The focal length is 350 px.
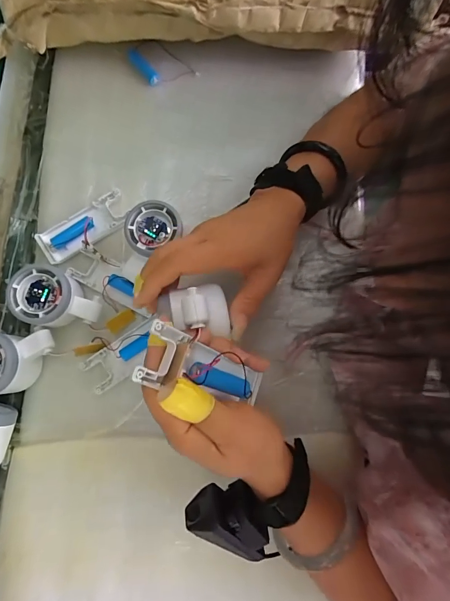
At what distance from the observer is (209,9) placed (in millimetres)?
340

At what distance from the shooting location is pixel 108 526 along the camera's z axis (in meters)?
0.35

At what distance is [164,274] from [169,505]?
0.24 m

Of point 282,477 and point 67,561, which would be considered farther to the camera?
point 67,561

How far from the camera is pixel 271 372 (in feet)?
1.25

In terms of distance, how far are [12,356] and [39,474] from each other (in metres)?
0.12

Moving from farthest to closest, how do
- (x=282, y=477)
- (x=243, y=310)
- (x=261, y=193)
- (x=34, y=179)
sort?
1. (x=34, y=179)
2. (x=261, y=193)
3. (x=243, y=310)
4. (x=282, y=477)

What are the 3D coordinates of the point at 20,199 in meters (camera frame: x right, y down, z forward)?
(-0.236, -0.116, 0.409)

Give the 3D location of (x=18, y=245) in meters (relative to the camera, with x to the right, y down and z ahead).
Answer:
(-0.235, -0.062, 0.404)

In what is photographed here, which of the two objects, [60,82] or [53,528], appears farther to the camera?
[60,82]

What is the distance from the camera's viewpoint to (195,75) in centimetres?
43.9

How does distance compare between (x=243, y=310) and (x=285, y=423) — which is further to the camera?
(x=285, y=423)

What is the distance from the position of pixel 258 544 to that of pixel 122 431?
17.5 cm

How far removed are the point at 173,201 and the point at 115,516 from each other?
13.32 inches

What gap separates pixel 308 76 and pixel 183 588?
0.57m

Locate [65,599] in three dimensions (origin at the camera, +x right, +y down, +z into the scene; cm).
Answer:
(-14.9, 27.9, 33.2)

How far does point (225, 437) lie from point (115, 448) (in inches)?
7.47

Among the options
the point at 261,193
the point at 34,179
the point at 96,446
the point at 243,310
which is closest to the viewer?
the point at 243,310

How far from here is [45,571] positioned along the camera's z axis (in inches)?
13.17

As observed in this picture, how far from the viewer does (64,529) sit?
34.2 cm

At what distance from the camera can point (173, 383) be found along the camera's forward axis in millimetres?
210

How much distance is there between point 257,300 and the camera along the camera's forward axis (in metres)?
0.29

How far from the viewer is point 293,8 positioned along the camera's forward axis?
34.8 cm
